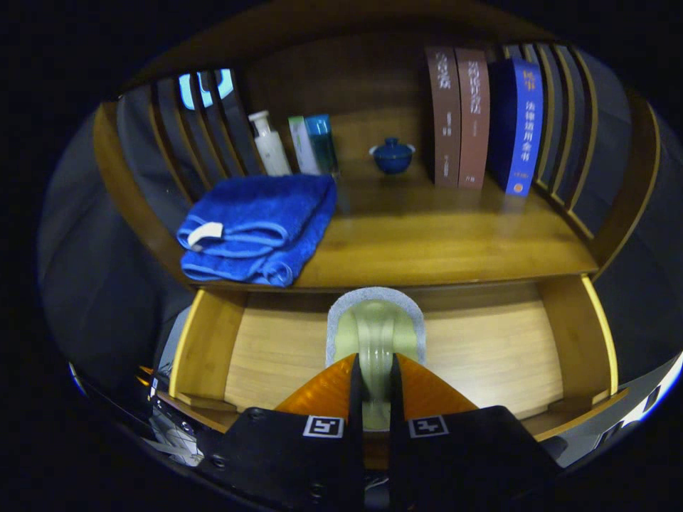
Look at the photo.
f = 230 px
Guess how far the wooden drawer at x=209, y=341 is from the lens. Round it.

Approx. 28 cm.

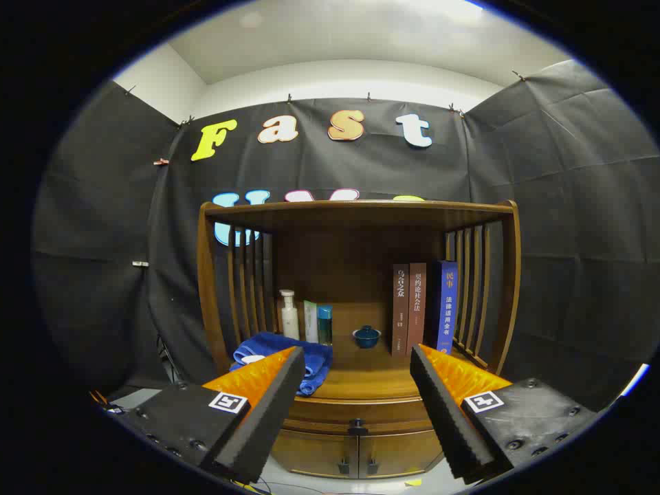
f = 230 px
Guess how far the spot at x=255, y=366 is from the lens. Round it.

Approx. 11 cm.

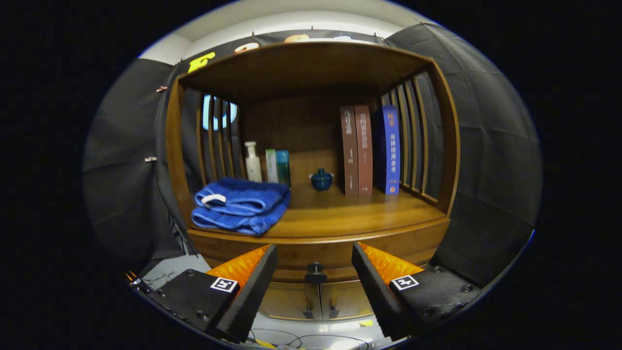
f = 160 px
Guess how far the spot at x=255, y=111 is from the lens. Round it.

Approx. 51 cm.

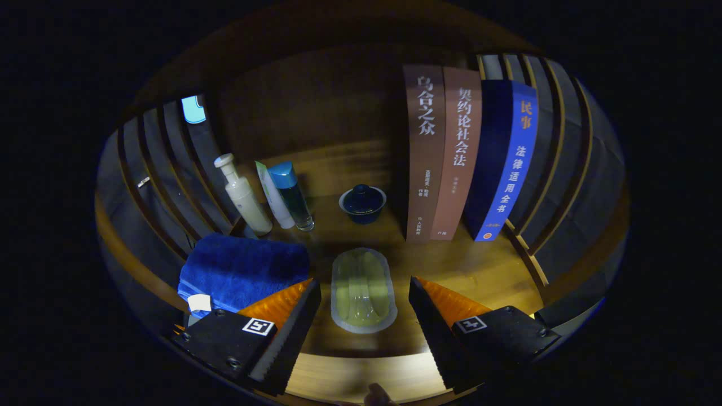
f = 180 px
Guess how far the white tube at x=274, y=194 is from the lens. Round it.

Approx. 27 cm.

